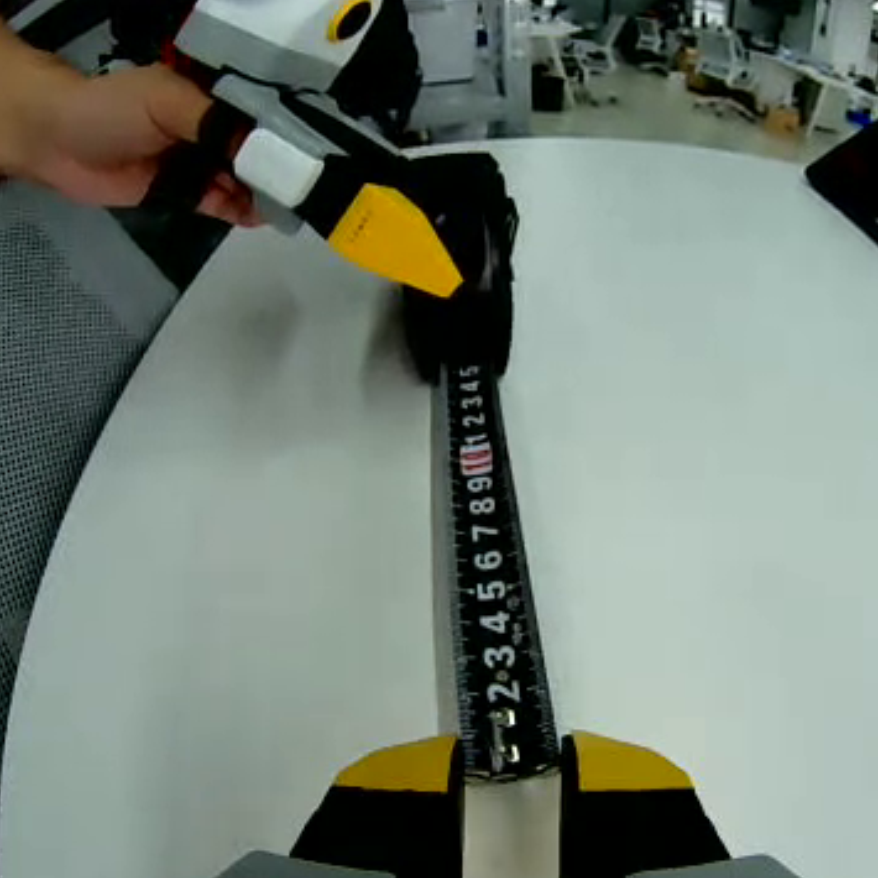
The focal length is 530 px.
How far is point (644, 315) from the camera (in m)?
0.259
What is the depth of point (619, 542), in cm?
17.8
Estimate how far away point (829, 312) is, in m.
0.272
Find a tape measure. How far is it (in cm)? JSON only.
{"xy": [498, 661], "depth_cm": 11.9}
